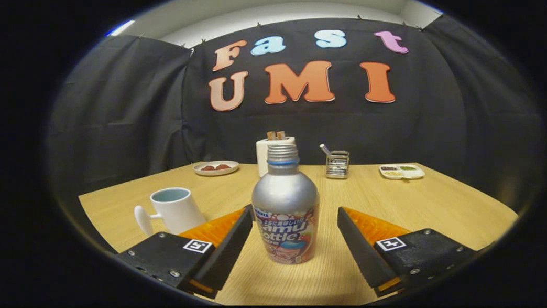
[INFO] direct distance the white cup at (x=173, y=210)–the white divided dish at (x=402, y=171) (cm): 74
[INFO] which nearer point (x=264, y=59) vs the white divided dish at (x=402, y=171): white divided dish at (x=402, y=171)
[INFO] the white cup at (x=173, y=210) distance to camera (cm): 24
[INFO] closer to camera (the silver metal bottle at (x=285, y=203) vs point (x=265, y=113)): silver metal bottle at (x=285, y=203)
